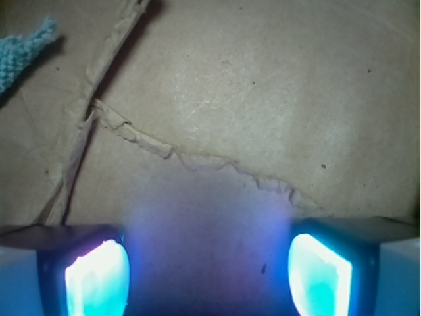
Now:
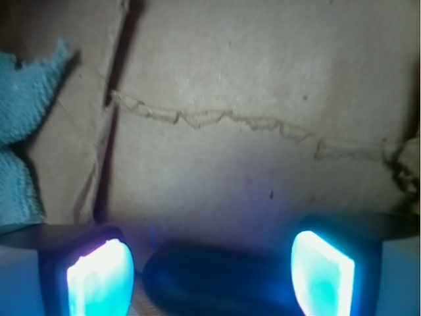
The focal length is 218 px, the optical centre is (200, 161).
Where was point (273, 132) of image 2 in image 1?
[282, 197]
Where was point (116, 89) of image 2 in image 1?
[101, 98]
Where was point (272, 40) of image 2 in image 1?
[300, 93]
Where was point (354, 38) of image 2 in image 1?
[384, 114]
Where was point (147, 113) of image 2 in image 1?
[134, 138]
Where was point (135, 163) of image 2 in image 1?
[101, 196]
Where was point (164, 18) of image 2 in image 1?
[183, 31]
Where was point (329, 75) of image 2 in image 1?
[352, 147]
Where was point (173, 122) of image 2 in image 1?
[164, 157]
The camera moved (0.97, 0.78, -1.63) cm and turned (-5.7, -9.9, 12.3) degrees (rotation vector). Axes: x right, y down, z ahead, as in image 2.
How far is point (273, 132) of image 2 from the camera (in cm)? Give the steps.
Same point in image 1: (282, 197)
Lens distortion: small
Corrected for the turn = (282, 197) rotated by (5.7, 9.9, -12.3) degrees = (331, 153)
Disparity in x = 331 − 273 = 58 px
Pixels from centre = 331 − 200 = 131 px
Depth = (focal length × move right − pixels from centre × move ahead) ÷ disparity = (218 × 0.97 − 131 × (-1.63)) ÷ 58 = (211.46 − (-213.53)) ÷ 58 = 424.99 ÷ 58 = 7.3 cm
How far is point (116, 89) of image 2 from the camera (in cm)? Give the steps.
Same point in image 1: (101, 98)
Lens distortion: small
Corrected for the turn = (101, 98) rotated by (5.7, 9.9, -12.3) degrees = (129, 97)
Disparity in x = 129 − 116 = 13 px
Pixels from centre = 129 − 200 = -71 px
Depth = (focal length × move right − pixels from centre × move ahead) ÷ disparity = (218 × 0.97 − (-71) × (-1.63)) ÷ 13 = (211.46 − 115.73) ÷ 13 = 95.73 ÷ 13 = 7.4 cm
